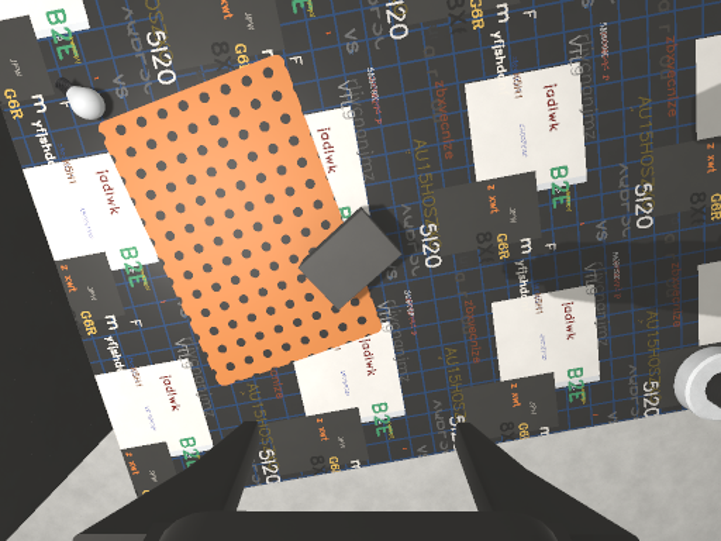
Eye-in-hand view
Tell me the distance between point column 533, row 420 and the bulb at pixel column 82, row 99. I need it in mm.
618 millimeters
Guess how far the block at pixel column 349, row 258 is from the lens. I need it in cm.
42.2 centimeters
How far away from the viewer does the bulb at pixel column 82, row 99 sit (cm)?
40.8 centimeters
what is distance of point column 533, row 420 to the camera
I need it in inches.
20.7 inches
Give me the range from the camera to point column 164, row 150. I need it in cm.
44.7 centimeters
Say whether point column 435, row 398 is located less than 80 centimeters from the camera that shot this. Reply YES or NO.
YES
